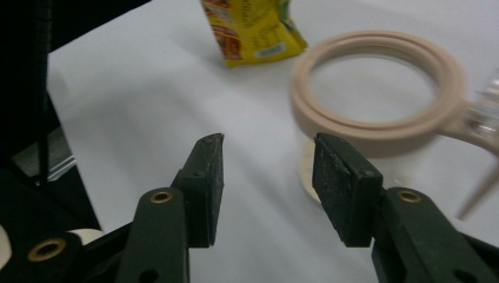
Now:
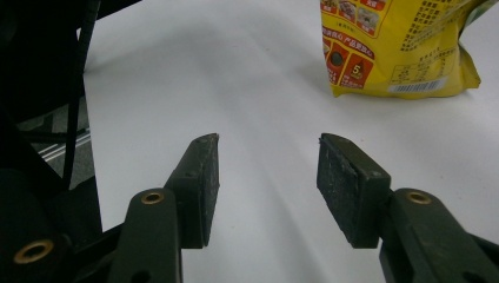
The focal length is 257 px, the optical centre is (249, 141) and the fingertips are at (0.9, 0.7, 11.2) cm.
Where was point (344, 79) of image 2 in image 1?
[230, 55]
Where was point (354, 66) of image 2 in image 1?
[232, 45]
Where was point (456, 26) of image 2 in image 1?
[272, 11]
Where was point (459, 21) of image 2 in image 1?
[274, 8]
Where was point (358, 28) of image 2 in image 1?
[224, 21]
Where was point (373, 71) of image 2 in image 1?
[242, 45]
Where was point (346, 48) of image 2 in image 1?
[225, 35]
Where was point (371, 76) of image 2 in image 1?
[242, 49]
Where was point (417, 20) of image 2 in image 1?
[244, 10]
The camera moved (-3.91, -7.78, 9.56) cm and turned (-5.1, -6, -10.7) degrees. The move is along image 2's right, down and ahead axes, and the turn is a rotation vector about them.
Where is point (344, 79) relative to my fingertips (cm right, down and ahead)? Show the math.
Same point in image 1: (230, 55)
Lens distortion: small
Without the rotation = (230, 55) rotated by (5.1, 6, 10.7) degrees = (276, 29)
Parallax in x = 276 - 344 = -68 px
Pixels from centre = 276 - 249 = 27 px
Depth = (focal length * move right - pixels from centre * move ahead) / parallax = (257 * (-3.91) - 27 * 9.56) / (-68) = (-1004.87 - 258.12) / (-68) = -1262.99 / (-68) = 18.6 cm
Right of the camera = (x - centre x) * depth / focal length = (344 - 249) * 18.6 / 257 = 6.9 cm
Down from the camera = (y - centre y) * depth / focal length = (79 - 141) * 18.6 / 257 = -4.5 cm
From the fingertips = (right, down, depth) - fingertips = (6.9, -4.5, 18.6) - (0.9, 0.7, 11.2) = (6.0, -5.2, 7.4) cm
Is that point where the fingertips would close? no
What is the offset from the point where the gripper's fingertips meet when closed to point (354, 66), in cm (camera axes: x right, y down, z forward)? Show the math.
Same point in image 1: (232, 45)
Lens distortion: small
Without the rotation = (232, 45) rotated by (5.1, 6, 10.7) degrees = (280, 19)
Parallax in x = 280 - 354 = -74 px
Pixels from centre = 280 - 249 = 31 px
Depth = (focal length * move right - pixels from centre * move ahead) / parallax = (257 * (-3.91) - 31 * 9.56) / (-74) = (-1004.87 - 296.36) / (-74) = -1301.23 / (-74) = 17.6 cm
Right of the camera = (x - centre x) * depth / focal length = (354 - 249) * 17.6 / 257 = 7.2 cm
Down from the camera = (y - centre y) * depth / focal length = (66 - 141) * 17.6 / 257 = -5.1 cm
From the fingertips = (right, down, depth) - fingertips = (7.2, -5.1, 17.6) - (0.9, 0.7, 11.2) = (6.3, -5.8, 6.4) cm
Is that point where the fingertips would close? no
